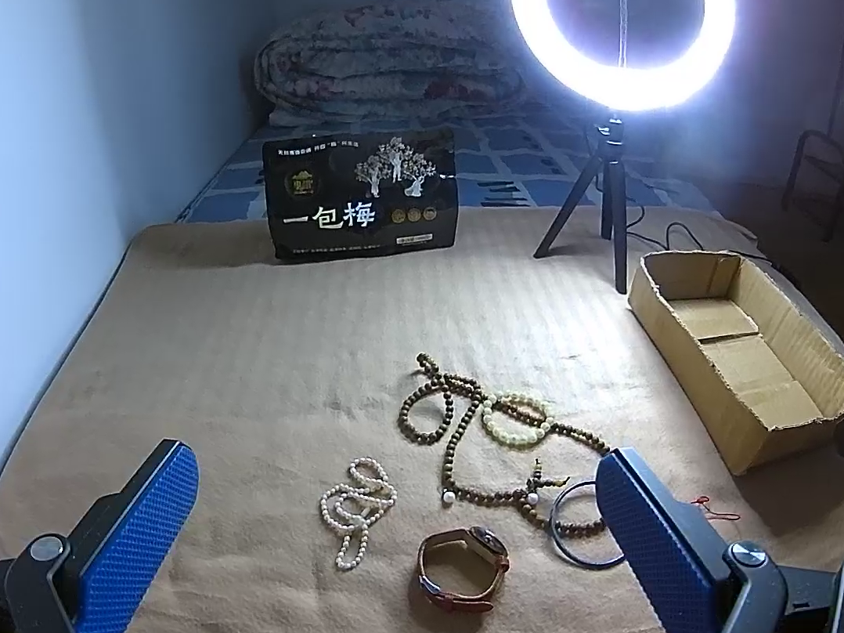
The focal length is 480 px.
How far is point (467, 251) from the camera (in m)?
0.621
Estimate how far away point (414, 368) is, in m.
0.450
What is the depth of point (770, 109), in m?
1.530
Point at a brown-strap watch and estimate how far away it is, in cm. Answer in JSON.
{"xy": [474, 539], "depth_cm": 28.9}
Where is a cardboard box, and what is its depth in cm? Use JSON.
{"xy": [766, 383], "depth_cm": 38.7}
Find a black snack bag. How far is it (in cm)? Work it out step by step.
Position in the image: (344, 196)
Edges: (266, 201), (456, 187)
Size in the image = sqrt((456 - 266)**2 + (201 - 187)**2) = 191 px
True size ~ 23.9 cm
Distance = focal length * true size / size in the image = 480 * 23.9 / 191 = 60.1 cm
